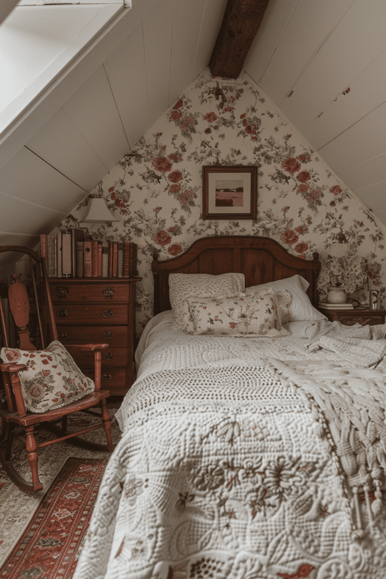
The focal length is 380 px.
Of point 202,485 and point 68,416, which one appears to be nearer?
point 202,485

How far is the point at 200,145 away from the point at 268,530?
2801mm

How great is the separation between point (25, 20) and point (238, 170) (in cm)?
198

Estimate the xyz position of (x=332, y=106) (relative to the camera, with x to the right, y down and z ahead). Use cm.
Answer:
(92, -121, 254)

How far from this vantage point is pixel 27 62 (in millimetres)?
1448

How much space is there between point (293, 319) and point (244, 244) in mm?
764

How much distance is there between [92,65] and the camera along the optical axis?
1.61 m

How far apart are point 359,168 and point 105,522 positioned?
281 cm

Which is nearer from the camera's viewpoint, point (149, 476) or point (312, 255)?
point (149, 476)

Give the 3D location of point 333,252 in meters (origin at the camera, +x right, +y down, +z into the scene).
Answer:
(1.12, -0.30, 3.05)

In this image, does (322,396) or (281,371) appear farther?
(281,371)

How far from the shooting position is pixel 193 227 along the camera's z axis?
316 cm

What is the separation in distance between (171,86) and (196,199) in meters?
0.85

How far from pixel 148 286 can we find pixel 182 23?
1795mm

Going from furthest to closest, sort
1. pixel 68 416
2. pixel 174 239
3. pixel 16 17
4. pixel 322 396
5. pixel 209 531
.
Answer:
pixel 174 239 > pixel 68 416 > pixel 16 17 > pixel 322 396 > pixel 209 531

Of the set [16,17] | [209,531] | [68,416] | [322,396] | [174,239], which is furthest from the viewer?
[174,239]

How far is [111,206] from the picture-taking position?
310 cm

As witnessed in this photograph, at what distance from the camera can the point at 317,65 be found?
2312 millimetres

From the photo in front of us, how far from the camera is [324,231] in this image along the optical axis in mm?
3195

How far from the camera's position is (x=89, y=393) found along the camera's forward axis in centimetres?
199

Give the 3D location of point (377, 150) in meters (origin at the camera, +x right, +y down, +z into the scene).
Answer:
(1.23, -0.92, 2.55)

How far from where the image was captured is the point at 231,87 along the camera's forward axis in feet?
10.3

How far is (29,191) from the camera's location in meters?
2.20
